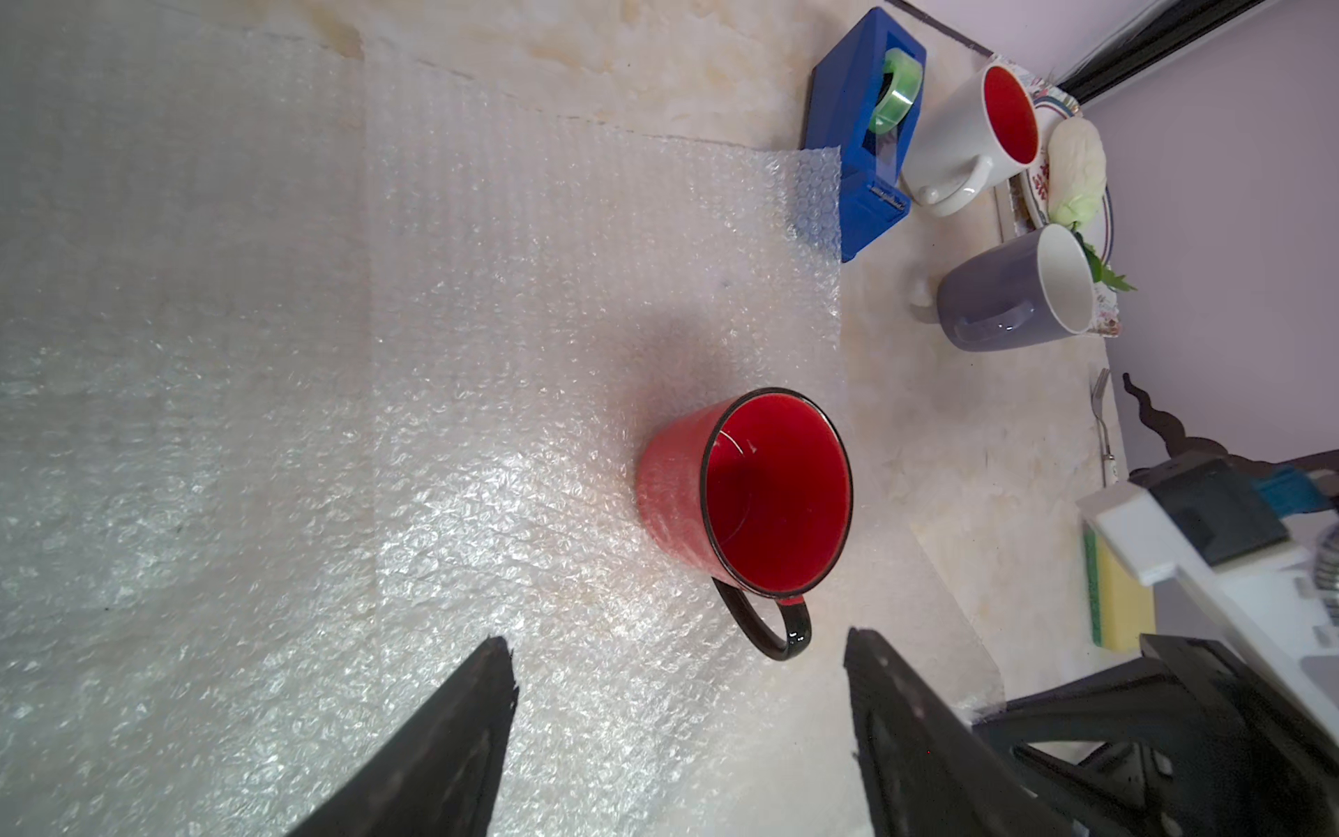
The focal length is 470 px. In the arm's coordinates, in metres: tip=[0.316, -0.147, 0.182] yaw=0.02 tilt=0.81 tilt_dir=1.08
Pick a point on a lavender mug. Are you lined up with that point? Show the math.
Lavender mug: pixel (1015, 298)
Spot straight below the gripper: (526, 579)
Gap right in the image: about 0.346 m
Gap up in the image: about 0.183 m
Image right, in the arm's axes = (cos(yaw), sin(yaw)) = (cos(0.02), sin(0.02)) = (1.000, 0.020)
Image up, in the arm's axes = (-sin(yaw), cos(yaw)) = (-0.020, 1.000)
Move = gap right * image right + gap up * image up = 0.346 * (1.000, 0.020) + 0.183 * (-0.020, 1.000) = (0.342, 0.190) m
Goal = tip + move = (0.316, -0.147) + (0.342, 0.190) = (0.658, 0.043) m
Length of the move = sqrt(0.342^2 + 0.190^2) = 0.391 m
Lined up (within 0.02 m)? 0.391 >= 0.02, so no
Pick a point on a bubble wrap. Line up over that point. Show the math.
Bubble wrap: pixel (369, 300)
Spot straight below the gripper: (526, 579)
Gap right in the image: about -0.081 m
Gap up in the image: about 0.122 m
Image right, in the arm's axes = (cos(yaw), sin(yaw)) = (cos(0.02), sin(0.02)) = (1.000, 0.020)
Image up, in the arm's axes = (-sin(yaw), cos(yaw)) = (-0.020, 1.000)
Move = gap right * image right + gap up * image up = -0.081 * (1.000, 0.020) + 0.122 * (-0.020, 1.000) = (-0.083, 0.120) m
Goal = tip + move = (0.316, -0.147) + (-0.083, 0.120) = (0.233, -0.027) m
Length of the move = sqrt((-0.083)^2 + 0.120^2) = 0.146 m
Lined up before the move (within 0.02 m)? 0.146 >= 0.02, so no
